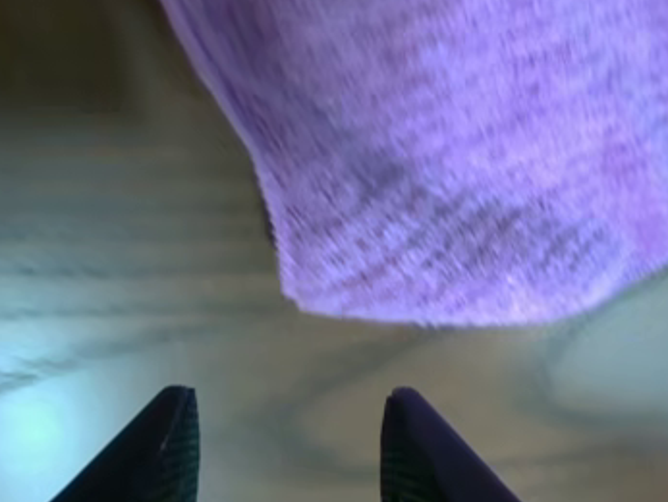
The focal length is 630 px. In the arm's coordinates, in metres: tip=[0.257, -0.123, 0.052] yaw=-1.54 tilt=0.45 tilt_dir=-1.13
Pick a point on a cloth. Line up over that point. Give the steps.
Cloth: pixel (539, 47)
Going straight down, the gripper lands at: (172, 267)
Offset right in the picture: about 0.107 m
Offset up in the picture: about 0.050 m
Picture right, in the arm's axes = (cos(yaw), sin(yaw)) = (cos(-1.54), sin(-1.54)) = (0.031, -1.000)
Picture up, in the arm's axes = (-sin(yaw), cos(yaw)) = (1.000, 0.031)
Move = offset right * picture right + offset up * picture up = 0.107 * (0.031, -1.000) + 0.050 * (1.000, 0.031) = (0.053, -0.105) m
Goal = tip + move = (0.257, -0.123) + (0.053, -0.105) = (0.310, -0.228) m
Length of the move = sqrt(0.053^2 + (-0.105)^2) = 0.118 m
Lined up before moving (within 0.02 m)? 0.118 >= 0.02, so no
